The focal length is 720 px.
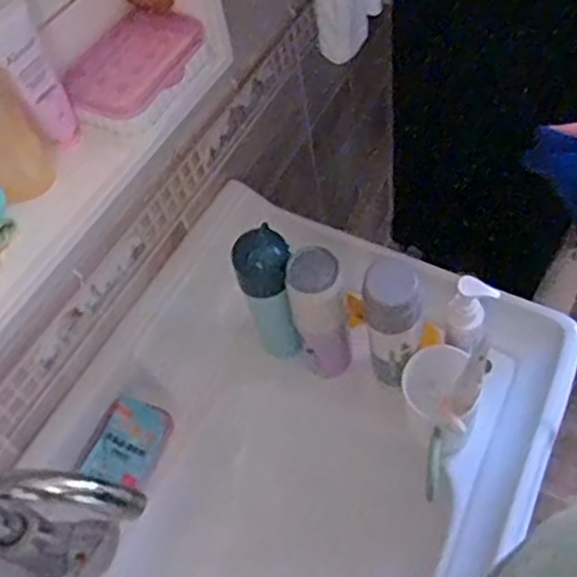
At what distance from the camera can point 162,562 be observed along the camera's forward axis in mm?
839

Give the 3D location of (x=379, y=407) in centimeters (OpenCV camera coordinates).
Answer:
(10.5, 13.0, 84.9)

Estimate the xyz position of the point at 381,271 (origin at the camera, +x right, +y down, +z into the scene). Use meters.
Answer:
(0.088, -0.018, 0.687)

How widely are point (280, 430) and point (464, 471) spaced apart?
208 mm

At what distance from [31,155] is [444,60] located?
1.980ft

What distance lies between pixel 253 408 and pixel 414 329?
21.9 cm

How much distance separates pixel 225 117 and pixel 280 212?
146mm

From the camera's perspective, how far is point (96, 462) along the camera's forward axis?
2.783 feet

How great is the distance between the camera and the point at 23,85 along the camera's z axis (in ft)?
1.799

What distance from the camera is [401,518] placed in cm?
82.0

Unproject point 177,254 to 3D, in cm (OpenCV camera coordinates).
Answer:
(-13.6, -4.6, 91.9)

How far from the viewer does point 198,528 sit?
84.5 centimetres

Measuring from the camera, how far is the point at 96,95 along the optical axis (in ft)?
1.950

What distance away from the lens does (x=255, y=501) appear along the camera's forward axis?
33.31 inches

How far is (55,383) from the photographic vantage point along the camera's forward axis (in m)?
0.808

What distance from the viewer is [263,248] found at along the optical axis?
75.1 centimetres

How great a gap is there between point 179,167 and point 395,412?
0.377 m

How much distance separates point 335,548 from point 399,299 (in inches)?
11.74
